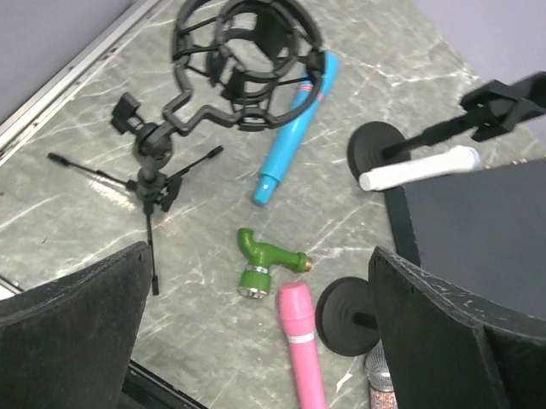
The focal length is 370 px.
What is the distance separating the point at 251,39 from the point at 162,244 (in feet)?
0.939

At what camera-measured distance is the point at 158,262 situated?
0.448 metres

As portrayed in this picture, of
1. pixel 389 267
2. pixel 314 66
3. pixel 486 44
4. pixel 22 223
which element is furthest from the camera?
pixel 486 44

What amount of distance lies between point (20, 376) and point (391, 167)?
0.507 m

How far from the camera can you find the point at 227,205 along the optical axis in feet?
1.591

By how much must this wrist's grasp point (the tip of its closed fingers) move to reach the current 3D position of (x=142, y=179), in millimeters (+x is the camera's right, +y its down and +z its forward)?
(-136, -46, 251)

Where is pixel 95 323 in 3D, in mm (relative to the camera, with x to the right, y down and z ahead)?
(-49, 33, 101)

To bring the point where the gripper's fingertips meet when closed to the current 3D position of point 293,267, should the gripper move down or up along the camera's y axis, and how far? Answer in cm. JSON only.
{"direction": "down", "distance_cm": 6.5}

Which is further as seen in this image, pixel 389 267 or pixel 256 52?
pixel 256 52

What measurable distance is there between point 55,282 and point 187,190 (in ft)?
1.233

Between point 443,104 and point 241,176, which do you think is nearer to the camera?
point 241,176

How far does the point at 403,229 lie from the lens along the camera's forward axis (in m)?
0.531

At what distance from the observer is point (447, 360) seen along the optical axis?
0.265ft

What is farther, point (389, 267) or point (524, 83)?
point (524, 83)

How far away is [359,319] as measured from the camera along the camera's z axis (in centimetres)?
50.7

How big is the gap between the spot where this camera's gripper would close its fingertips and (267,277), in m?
0.318

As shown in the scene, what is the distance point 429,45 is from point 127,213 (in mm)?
568

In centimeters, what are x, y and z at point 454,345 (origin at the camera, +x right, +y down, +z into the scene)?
(3.9, 3.0, 7.8)

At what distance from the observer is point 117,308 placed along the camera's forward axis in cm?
11.5

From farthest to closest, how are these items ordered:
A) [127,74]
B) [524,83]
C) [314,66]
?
1. [127,74]
2. [524,83]
3. [314,66]

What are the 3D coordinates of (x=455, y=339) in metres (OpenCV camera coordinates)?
(0.039, 0.029, 0.077)

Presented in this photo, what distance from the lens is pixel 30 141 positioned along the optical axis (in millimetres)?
417

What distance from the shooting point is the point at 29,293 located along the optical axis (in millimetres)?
92

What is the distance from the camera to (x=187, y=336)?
45.0 cm

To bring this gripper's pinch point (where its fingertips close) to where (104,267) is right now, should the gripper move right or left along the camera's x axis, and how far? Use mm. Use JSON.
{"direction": "left", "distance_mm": 45}

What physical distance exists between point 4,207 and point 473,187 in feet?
2.051

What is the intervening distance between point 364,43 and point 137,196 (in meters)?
0.427
